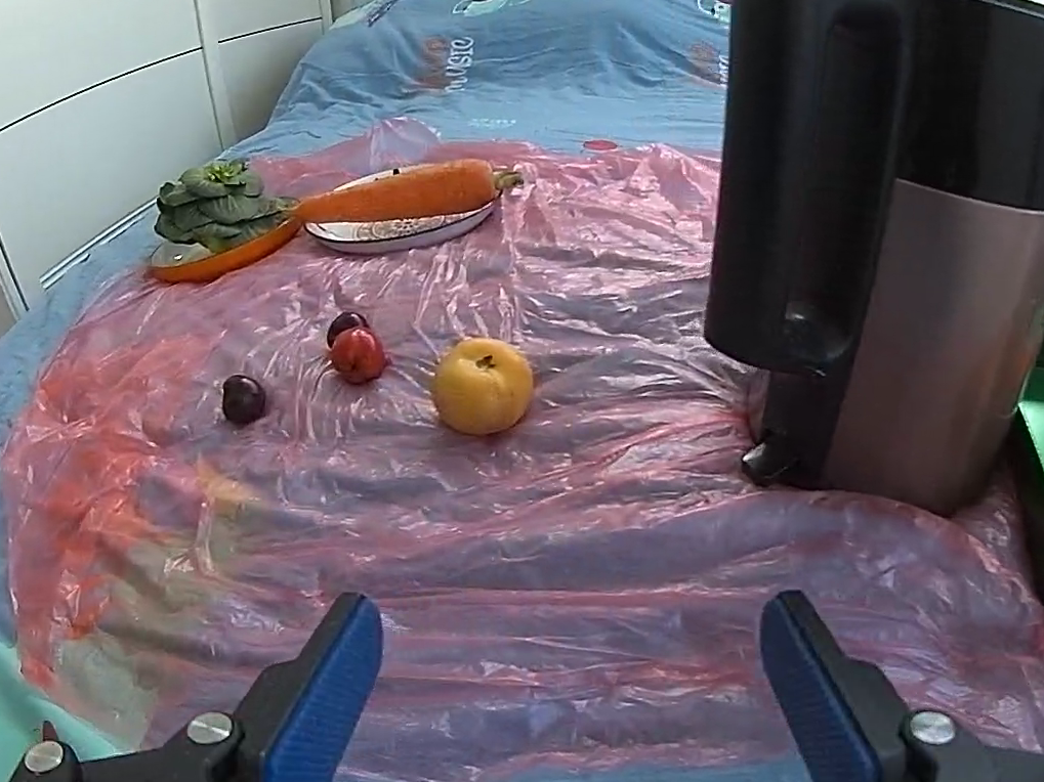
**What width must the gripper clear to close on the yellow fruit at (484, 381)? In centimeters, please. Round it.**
~5cm

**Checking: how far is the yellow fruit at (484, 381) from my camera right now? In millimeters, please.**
~312mm

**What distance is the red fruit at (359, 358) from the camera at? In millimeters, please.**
~352mm

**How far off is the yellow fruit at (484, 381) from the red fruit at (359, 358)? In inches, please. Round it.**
~4in

